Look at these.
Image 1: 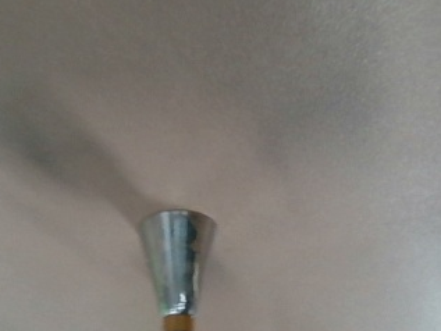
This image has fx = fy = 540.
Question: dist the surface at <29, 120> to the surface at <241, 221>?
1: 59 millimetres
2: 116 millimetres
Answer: 2

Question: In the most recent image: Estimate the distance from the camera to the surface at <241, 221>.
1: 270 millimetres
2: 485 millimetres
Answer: 1

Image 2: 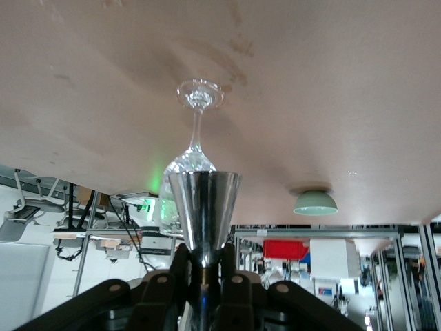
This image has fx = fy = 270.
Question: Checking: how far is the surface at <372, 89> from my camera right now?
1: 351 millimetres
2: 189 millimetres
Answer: 1

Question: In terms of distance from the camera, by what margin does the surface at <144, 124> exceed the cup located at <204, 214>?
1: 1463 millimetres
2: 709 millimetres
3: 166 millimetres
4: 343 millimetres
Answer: 4

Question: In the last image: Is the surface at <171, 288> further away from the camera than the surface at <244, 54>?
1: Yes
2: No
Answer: 2

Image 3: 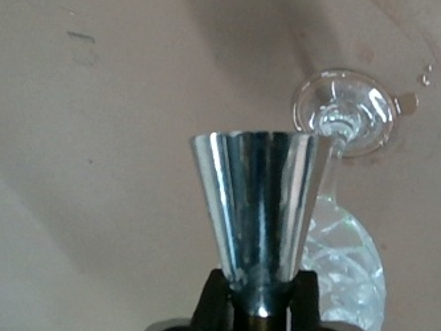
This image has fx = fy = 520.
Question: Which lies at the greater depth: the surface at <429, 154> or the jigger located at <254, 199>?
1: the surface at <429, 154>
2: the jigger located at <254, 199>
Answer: 1

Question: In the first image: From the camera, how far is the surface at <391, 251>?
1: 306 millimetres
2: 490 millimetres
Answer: 1

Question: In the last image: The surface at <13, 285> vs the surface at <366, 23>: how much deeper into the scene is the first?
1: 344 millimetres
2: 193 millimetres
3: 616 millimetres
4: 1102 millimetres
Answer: 1

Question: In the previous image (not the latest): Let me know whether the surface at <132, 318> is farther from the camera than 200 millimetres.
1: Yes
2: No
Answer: 2

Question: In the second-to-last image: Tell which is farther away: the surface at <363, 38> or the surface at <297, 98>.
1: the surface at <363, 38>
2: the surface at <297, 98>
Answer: 2

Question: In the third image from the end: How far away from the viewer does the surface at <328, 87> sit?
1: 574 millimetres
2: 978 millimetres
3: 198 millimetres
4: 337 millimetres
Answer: 3

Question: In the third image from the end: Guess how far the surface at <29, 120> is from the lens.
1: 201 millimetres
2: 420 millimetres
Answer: 1

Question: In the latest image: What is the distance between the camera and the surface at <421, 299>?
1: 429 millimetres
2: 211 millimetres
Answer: 1

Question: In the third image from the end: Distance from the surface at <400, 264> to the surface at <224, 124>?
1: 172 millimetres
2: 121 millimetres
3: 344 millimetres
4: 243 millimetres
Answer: 1

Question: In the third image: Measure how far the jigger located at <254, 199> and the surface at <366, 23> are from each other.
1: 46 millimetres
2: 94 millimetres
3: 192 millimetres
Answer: 3

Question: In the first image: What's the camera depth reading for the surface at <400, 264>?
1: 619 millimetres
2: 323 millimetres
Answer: 2

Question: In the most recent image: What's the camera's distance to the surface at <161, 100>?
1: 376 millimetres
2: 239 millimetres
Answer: 1

